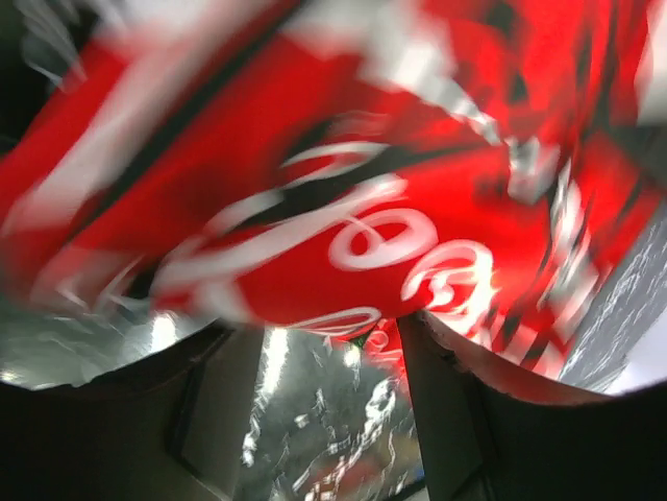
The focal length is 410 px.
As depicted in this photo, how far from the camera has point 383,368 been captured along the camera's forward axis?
23.3cm

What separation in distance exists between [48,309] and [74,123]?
5.5 centimetres

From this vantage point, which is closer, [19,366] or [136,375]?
[136,375]

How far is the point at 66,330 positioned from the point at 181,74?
0.081 m

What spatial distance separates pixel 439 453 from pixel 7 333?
117 millimetres

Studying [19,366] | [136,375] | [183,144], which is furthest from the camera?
[19,366]

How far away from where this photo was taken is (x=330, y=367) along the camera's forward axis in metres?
0.203

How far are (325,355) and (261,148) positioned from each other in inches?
4.72

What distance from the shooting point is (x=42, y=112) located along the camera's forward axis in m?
0.084

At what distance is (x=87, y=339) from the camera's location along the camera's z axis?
4.82 inches

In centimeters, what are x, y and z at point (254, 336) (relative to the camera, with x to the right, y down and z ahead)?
(-2.6, 2.6, 12.9)

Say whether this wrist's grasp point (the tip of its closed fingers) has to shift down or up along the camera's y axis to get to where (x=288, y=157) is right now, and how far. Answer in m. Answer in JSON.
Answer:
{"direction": "up", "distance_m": 0.045}

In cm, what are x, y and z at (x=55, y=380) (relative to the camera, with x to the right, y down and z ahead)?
(-8.7, 3.9, 12.5)

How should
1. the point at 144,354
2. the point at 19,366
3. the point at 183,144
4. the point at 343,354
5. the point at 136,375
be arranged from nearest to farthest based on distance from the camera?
1. the point at 136,375
2. the point at 183,144
3. the point at 19,366
4. the point at 144,354
5. the point at 343,354

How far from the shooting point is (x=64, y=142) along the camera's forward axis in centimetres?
8.3

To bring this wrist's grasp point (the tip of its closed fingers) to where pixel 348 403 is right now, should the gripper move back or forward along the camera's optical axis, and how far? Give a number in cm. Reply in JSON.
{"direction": "forward", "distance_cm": 8.7}

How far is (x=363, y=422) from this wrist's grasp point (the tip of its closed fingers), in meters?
0.145

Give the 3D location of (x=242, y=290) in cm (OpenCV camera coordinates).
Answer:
(-2.6, 1.0, 11.5)

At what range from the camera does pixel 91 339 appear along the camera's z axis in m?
0.123

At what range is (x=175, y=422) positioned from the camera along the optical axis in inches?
2.52

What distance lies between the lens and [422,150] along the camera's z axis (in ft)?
0.405

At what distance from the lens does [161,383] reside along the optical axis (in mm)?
68

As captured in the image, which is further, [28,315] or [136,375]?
[28,315]

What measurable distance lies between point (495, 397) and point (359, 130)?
0.077 metres

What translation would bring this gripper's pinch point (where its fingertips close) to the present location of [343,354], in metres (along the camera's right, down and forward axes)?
(0.006, 0.030, 0.053)

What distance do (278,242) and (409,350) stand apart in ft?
0.183
